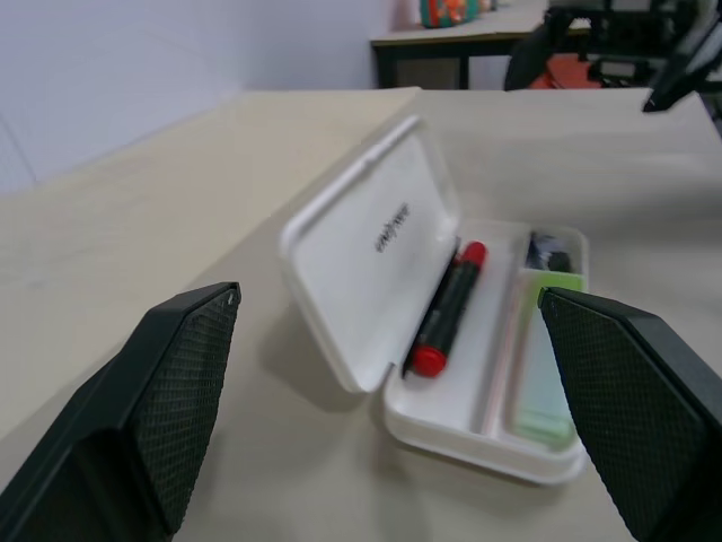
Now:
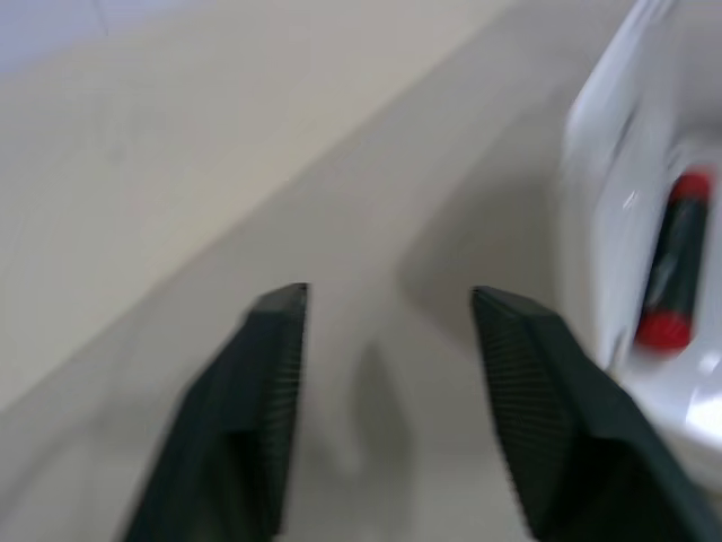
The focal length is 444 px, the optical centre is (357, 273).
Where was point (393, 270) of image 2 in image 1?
[261, 346]
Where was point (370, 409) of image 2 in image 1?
[233, 444]
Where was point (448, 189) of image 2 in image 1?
hidden
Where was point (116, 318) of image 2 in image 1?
[38, 413]
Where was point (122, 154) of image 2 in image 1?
[50, 283]
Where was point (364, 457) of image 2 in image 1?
[225, 477]
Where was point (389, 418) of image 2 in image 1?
[246, 448]
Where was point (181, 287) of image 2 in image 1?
hidden
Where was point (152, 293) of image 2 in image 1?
[70, 389]
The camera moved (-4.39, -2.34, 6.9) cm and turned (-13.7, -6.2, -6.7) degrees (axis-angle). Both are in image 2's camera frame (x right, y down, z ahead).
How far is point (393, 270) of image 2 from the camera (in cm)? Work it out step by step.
In image 1: (261, 346)
Lens distortion: small
Corrected for the turn = (261, 346) rotated by (13.7, 6.2, 6.7) degrees = (309, 230)
Disparity in x = 309 - 393 = -84 px
Pixels from centre = 309 - 357 = -48 px
Depth = (focal length * move right - pixels from centre * move ahead) / disparity = (444 * (-4.39) - (-48) * 6.9) / (-84) = (-1949.16 - (-331.2)) / (-84) = -1617.96 / (-84) = 19.3 cm
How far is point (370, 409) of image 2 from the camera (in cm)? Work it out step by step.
In image 1: (233, 444)
Lens distortion: small
Corrected for the turn = (233, 444) rotated by (13.7, 6.2, 6.7) degrees = (277, 316)
Disparity in x = 277 - 370 = -93 px
Pixels from centre = 277 - 357 = -80 px
Depth = (focal length * move right - pixels from centre * move ahead) / disparity = (444 * (-4.39) - (-80) * 6.9) / (-93) = (-1949.16 - (-552)) / (-93) = -1397.16 / (-93) = 15.0 cm
